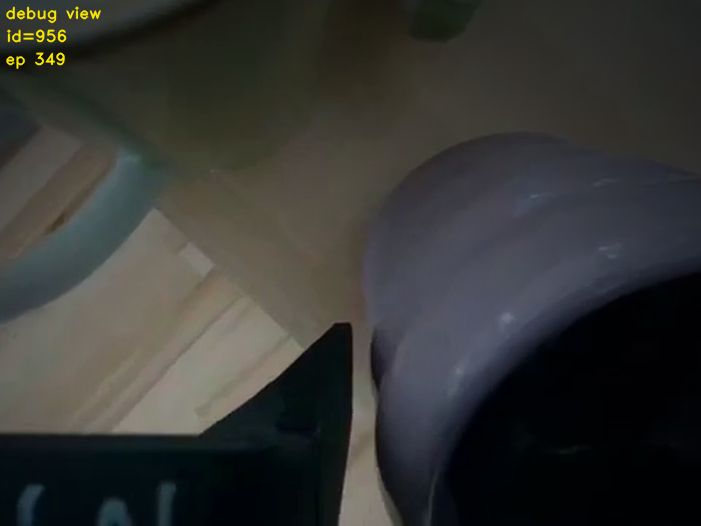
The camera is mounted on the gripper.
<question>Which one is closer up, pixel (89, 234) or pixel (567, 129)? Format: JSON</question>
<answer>{"answer": "pixel (89, 234)"}</answer>
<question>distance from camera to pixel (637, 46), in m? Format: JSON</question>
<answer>{"answer_m": 0.178}</answer>
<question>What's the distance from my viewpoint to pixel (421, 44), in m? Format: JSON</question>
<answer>{"answer_m": 0.170}</answer>
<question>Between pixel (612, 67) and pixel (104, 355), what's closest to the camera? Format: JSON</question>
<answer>{"answer": "pixel (612, 67)"}</answer>
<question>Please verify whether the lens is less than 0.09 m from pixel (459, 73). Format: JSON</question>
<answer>{"answer": false}</answer>
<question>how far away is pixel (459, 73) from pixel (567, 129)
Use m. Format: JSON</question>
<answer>{"answer_m": 0.046}</answer>
